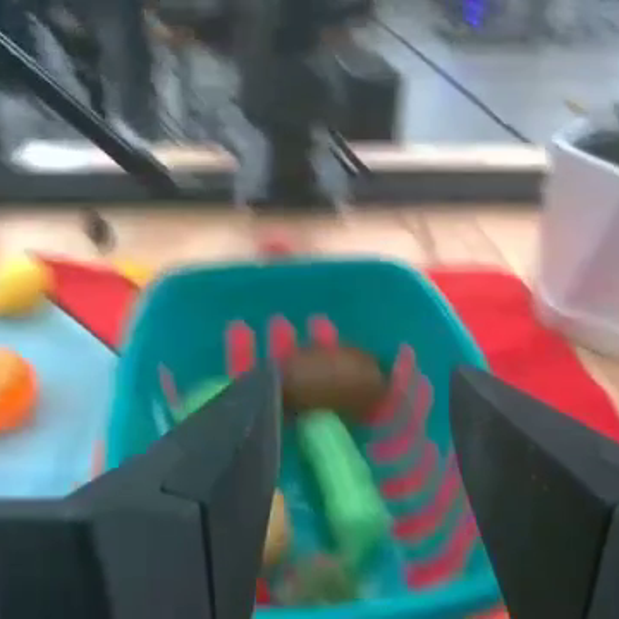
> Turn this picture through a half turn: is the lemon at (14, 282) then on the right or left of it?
right
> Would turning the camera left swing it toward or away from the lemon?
toward
